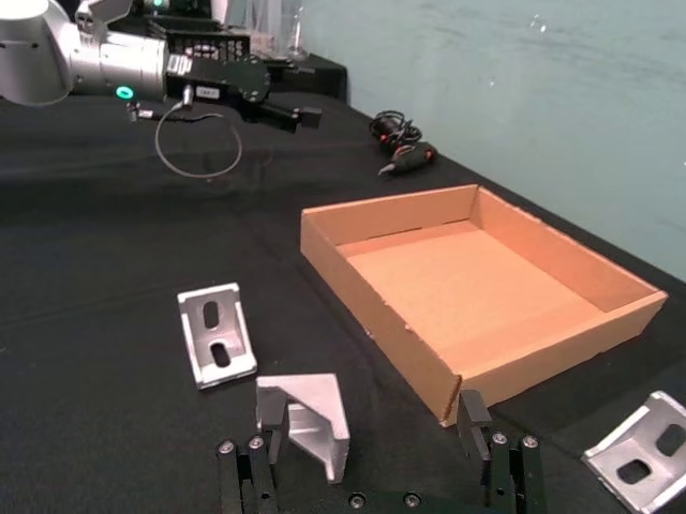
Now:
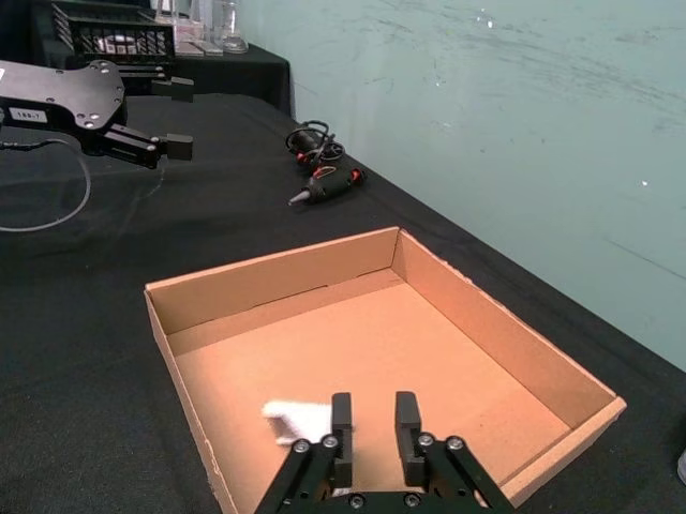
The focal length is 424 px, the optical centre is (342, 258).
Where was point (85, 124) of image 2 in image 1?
[249, 98]
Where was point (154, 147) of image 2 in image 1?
[297, 115]
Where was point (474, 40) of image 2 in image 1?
[527, 42]
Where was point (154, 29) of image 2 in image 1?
[234, 39]
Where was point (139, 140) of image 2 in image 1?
[285, 111]
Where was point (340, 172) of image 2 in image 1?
[417, 151]
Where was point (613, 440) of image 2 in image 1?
[657, 334]
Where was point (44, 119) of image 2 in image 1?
[217, 95]
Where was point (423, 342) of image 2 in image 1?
[502, 267]
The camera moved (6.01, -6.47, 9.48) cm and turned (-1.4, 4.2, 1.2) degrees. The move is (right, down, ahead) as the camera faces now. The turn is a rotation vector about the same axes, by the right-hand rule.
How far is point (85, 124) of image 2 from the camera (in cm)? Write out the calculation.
In image 1: (249, 98)
Lens distortion: small
Corrected for the turn = (249, 98) rotated by (1.4, -4.2, -1.2) degrees = (211, 85)
Parallax in x = 211 − 85 = 126 px
Pixels from centre = 211 − 342 = -131 px
Depth = (focal length × move right − pixels from centre × move ahead) / parallax = (424 × 6.01 − (-131) × 9.48) / 126 = (2548.24 − (-1241.88)) / 126 = 3790.12 / 126 = 30.1 cm
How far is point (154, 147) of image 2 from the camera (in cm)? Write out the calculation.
In image 1: (297, 115)
Lens distortion: small
Corrected for the turn = (297, 115) rotated by (1.4, -4.2, -1.2) degrees = (262, 103)
Parallax in x = 262 − 154 = 108 px
Pixels from centre = 262 − 342 = -80 px
Depth = (focal length × move right − pixels from centre × move ahead) / parallax = (424 × 6.01 − (-80) × 9.48) / 108 = (2548.24 − (-758.4)) / 108 = 3306.64 / 108 = 30.6 cm
